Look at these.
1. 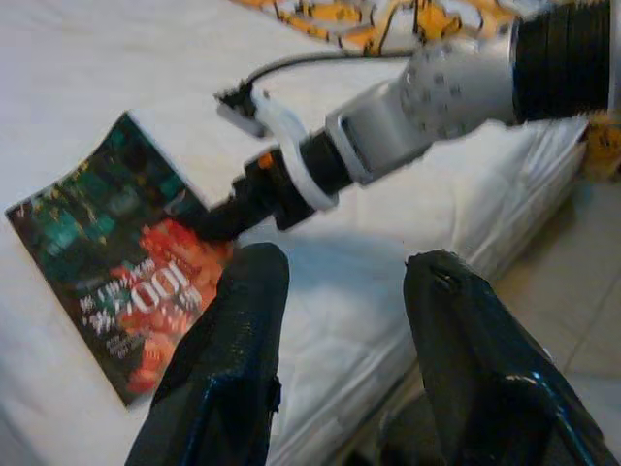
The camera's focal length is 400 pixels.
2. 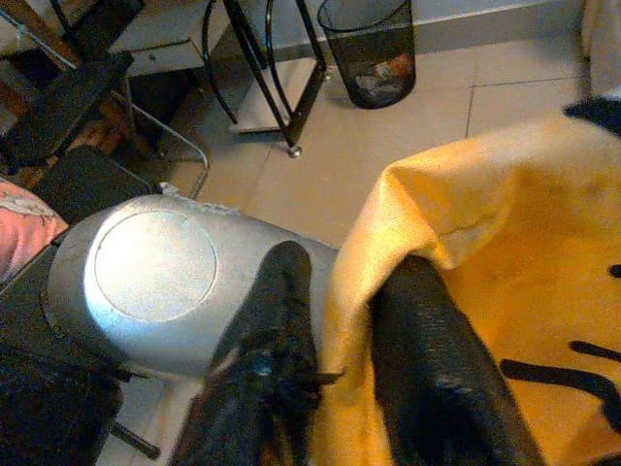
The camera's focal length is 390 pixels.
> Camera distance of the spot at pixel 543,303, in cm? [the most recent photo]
10.7 cm
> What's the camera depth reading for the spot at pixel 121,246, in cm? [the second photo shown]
17.7 cm
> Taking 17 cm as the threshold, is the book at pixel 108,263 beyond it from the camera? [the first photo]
yep
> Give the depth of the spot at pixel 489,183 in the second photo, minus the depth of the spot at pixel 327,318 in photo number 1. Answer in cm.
-25.6 cm
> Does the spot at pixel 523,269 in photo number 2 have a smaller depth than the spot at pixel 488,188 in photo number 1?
yep
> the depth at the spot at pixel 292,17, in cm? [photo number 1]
71.1 cm
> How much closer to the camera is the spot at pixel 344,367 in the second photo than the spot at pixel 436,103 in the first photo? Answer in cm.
14.3 cm
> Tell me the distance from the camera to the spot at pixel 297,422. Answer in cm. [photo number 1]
32.0 cm
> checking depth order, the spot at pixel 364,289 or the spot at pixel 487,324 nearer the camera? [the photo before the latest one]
the spot at pixel 487,324
